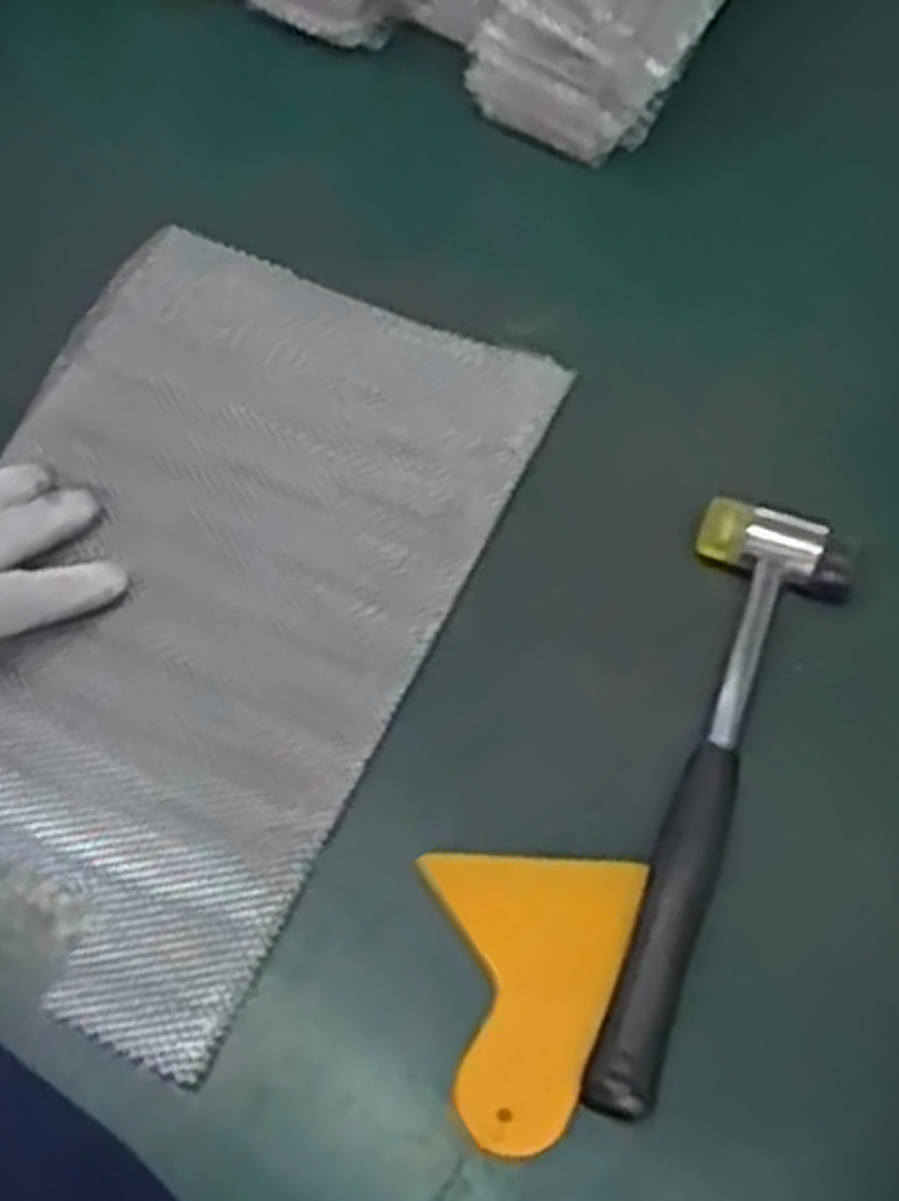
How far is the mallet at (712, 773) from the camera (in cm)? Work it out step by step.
Endpoints: (767, 505), (641, 1119)
Actual span ≈ 22.3 cm
Span in the image = √((767 - 641)² + (1119 - 505)²) = 627 px
Focal length ≈ 1450 px
Depth = focal length × actual span / span in the image = 1450 × 22.3 / 627 = 51.6 cm
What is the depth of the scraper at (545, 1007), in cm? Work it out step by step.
Endpoints: (527, 857), (527, 1159)
Actual span ≈ 10.2 cm
Span in the image = 1159 - 857 = 302 px
Depth = focal length × actual span / span in the image = 1450 × 10.2 / 302 = 49.0 cm
